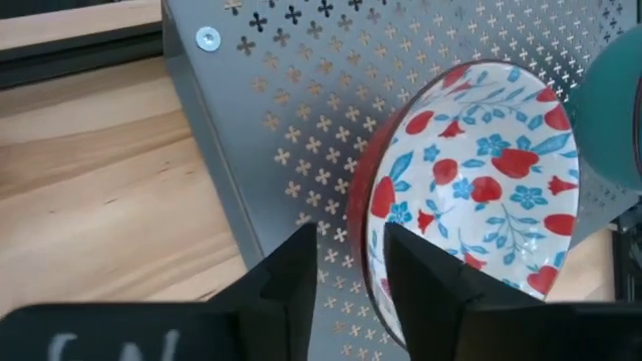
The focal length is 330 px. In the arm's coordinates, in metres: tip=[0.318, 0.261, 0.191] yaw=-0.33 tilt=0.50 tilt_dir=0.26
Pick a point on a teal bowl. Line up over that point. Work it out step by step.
Teal bowl: pixel (605, 101)
Spot straight below the gripper: (305, 218)
Error right in the image ≈ 0.162 m
Error up in the image ≈ 0.058 m
Image right, in the arm's axes = (cos(yaw), sin(yaw)) = (cos(-0.33), sin(-0.33)) = (0.946, -0.324)
Image up, in the arm's axes = (-sin(yaw), cos(yaw)) = (0.324, 0.946)
Move = error right × image right + error up × image up = 0.162 × (0.946, -0.324) + 0.058 × (0.324, 0.946) = (0.172, 0.002) m
Goal = tip + move = (0.318, 0.261) + (0.172, 0.002) = (0.490, 0.263) m
Distance to move = √(0.172² + 0.002²) = 0.172 m
Already lined up (within 0.02 m)? 0.172 ≥ 0.02, so no
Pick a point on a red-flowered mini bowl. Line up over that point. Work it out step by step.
Red-flowered mini bowl: pixel (466, 173)
Spot straight below the gripper: (305, 218)
Error right in the image ≈ 0.080 m
Error up in the image ≈ 0.019 m
Image right, in the arm's axes = (cos(yaw), sin(yaw)) = (cos(-0.33), sin(-0.33)) = (0.946, -0.324)
Image up, in the arm's axes = (-sin(yaw), cos(yaw)) = (0.324, 0.946)
Move = error right × image right + error up × image up = 0.080 × (0.946, -0.324) + 0.019 × (0.324, 0.946) = (0.082, -0.008) m
Goal = tip + move = (0.318, 0.261) + (0.082, -0.008) = (0.400, 0.253) m
Distance to move = √(0.082² + (-0.008)²) = 0.082 m
Already lined up (within 0.02 m)? 0.082 ≥ 0.02, so no
